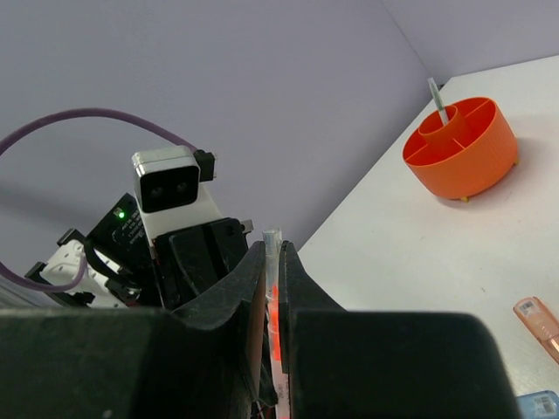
Question: how much further is point (429,222) than point (535,291) from the cam
Tell me briefly.
Answer: I'd say 192 mm.

Question: Is point (65,191) less than 470 mm out from the lens? Reply YES or NO.
Answer: NO

Question: Estimate the distance from the camera to point (531,319). Tell me briefly.
Answer: Close to 337 mm.

Question: Tell me the distance between the camera and point (199,209). Tell me briefly.
Answer: That's 259 mm.

Question: At what distance from the camera does point (279,142) appear? Tell me briefly.
Answer: I'd say 793 mm.

